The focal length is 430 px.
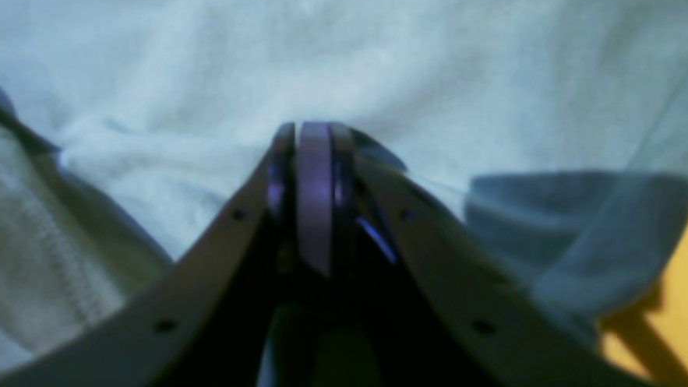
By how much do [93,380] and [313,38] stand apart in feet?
0.322

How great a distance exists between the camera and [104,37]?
126mm

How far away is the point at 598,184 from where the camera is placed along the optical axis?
0.372 ft

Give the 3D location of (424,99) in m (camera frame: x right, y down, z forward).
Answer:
(0.021, -0.025, 0.115)

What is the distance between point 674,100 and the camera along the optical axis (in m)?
0.110

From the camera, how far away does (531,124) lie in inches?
4.41

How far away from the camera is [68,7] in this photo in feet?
0.408

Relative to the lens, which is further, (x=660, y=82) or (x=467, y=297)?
(x=660, y=82)

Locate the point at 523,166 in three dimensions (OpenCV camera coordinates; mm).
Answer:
(47, -7, 114)

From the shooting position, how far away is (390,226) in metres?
0.083

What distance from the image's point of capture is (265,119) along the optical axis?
122 millimetres

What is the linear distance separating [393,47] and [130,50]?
80 millimetres

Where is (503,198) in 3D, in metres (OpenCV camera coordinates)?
(0.042, 0.001, 0.115)

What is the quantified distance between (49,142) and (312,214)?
10.2 cm

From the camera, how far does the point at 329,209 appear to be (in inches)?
3.51

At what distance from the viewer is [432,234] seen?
81 mm

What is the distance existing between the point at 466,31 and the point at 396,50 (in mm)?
19

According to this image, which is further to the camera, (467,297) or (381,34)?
(381,34)

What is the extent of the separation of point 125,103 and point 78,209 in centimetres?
3.7

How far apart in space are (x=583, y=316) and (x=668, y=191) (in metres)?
0.037
